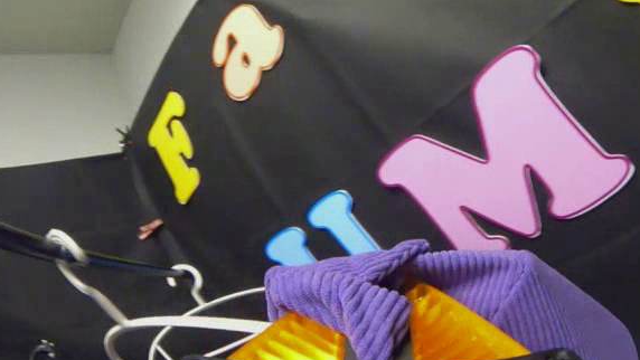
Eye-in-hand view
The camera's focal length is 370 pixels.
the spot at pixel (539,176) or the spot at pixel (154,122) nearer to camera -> the spot at pixel (539,176)
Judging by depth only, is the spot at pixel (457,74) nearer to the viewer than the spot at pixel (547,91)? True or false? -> false
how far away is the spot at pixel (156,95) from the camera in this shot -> about 1100 millimeters
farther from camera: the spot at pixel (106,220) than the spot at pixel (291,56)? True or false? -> true
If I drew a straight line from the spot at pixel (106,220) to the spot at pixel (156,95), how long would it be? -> about 557 millimeters
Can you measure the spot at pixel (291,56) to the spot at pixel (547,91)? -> about 502 millimeters
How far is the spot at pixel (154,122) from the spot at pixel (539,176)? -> about 1129 millimeters
